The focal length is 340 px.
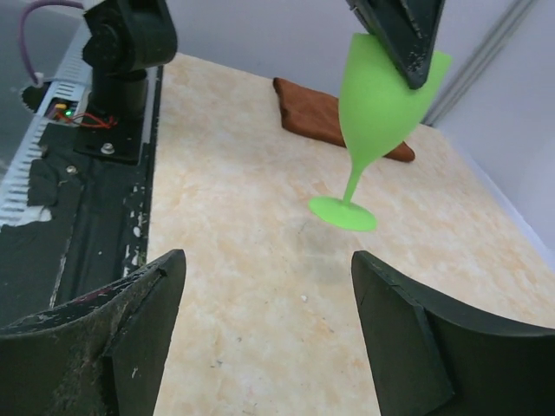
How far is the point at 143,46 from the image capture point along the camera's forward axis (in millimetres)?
355

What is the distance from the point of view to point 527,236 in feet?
2.229

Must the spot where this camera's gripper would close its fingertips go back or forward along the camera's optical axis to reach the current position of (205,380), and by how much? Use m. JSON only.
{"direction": "forward", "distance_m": 0.128}

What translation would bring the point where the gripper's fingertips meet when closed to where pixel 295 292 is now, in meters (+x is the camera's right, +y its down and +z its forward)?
(0.023, 0.069, 0.221)

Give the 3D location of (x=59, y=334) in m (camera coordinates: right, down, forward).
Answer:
(-0.041, 0.023, 0.063)

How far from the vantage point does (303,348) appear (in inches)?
12.93

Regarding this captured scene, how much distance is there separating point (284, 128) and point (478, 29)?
0.571 m

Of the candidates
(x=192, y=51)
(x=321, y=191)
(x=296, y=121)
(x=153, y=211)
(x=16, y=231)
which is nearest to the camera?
(x=16, y=231)

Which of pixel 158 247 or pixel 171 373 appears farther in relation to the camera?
pixel 158 247

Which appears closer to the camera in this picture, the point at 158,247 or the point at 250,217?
the point at 158,247

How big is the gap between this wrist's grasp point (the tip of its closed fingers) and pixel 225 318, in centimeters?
19.4

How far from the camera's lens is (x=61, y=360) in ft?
0.202

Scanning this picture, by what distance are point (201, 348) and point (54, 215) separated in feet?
0.612

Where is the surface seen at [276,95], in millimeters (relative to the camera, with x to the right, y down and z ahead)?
(-2, -229, 674)

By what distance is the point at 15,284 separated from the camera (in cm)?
26.5

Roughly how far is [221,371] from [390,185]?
445 millimetres

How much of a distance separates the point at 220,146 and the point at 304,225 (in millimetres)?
170

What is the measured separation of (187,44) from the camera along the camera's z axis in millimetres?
697

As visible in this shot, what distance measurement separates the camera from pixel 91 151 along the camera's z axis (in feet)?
1.257

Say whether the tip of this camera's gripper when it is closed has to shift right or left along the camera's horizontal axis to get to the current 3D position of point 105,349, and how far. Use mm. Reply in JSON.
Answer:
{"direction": "left", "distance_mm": 36}

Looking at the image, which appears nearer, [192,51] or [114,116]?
[114,116]

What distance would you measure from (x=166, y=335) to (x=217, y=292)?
0.702ft

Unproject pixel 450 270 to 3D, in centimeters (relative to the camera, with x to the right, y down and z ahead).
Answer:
(25.7, 8.9, 50.2)

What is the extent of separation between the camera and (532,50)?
2.418 feet

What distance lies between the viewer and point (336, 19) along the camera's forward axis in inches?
28.01

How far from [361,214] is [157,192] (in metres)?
0.230

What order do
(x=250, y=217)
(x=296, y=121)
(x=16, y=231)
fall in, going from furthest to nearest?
(x=296, y=121) → (x=250, y=217) → (x=16, y=231)
